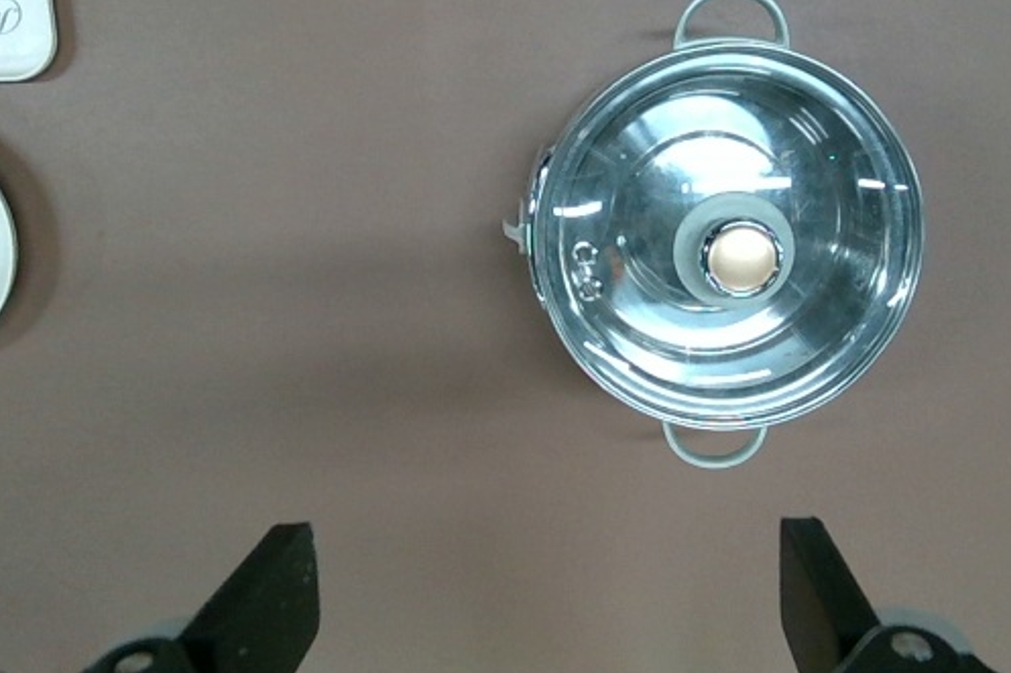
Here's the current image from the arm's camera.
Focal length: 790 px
The true width of the pot at (715,232) is 24.3 centimetres.
The pot at (715,232) appears at a camera distance of 45.0 centimetres.
